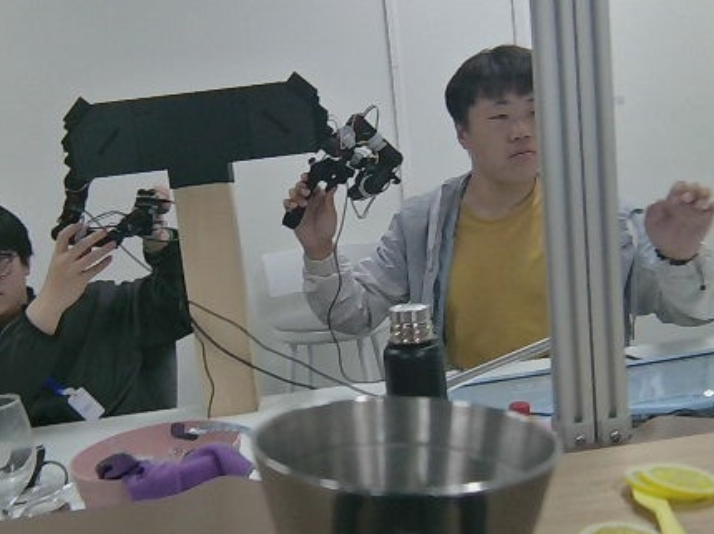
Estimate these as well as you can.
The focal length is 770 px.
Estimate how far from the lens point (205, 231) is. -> approx. 1.29m
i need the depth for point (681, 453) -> approx. 0.64m
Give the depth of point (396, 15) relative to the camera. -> approx. 2.58m
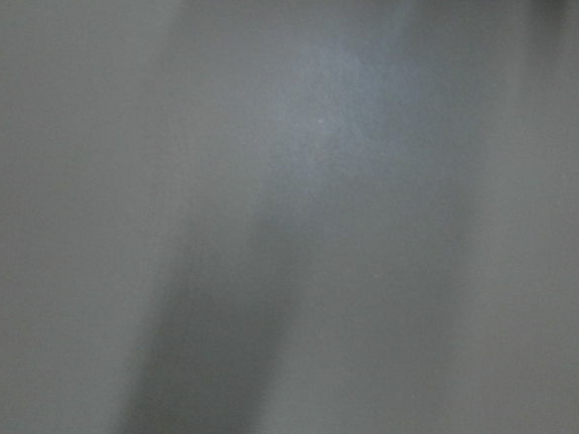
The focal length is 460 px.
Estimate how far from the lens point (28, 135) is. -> approx. 0.39m
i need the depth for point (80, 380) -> approx. 0.35m
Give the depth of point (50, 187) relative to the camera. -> approx. 0.38m
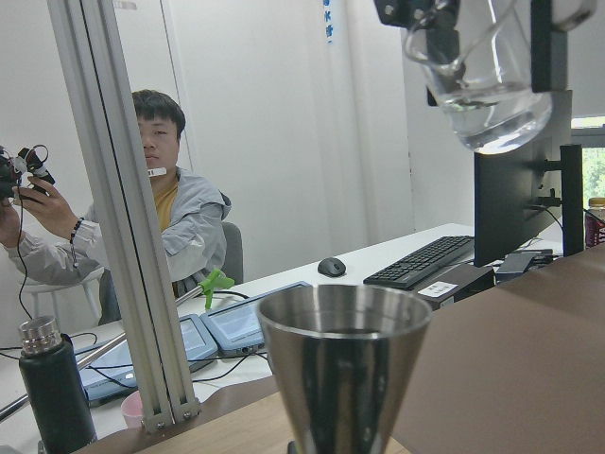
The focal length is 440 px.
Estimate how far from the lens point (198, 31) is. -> approx. 2.36m
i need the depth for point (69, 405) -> approx. 0.63m
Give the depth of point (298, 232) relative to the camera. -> approx. 2.80m
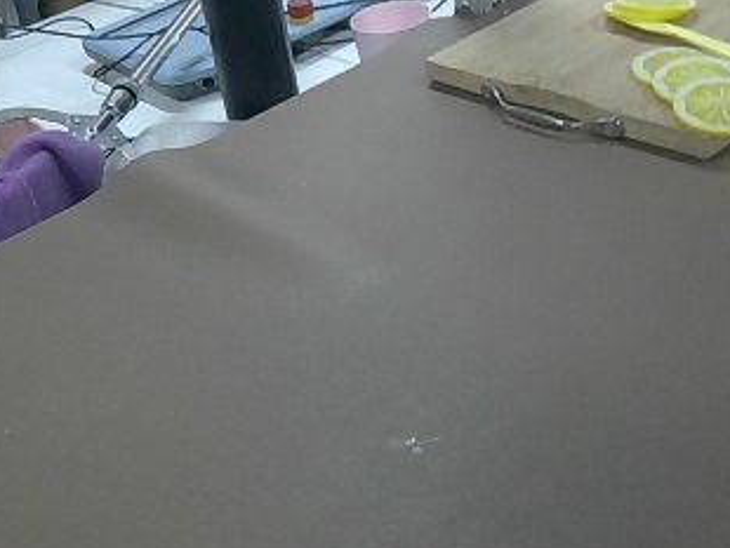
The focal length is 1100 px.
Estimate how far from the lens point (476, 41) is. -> approx. 0.95m
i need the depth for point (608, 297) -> approx. 0.63m
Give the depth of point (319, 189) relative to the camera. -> approx. 0.80m
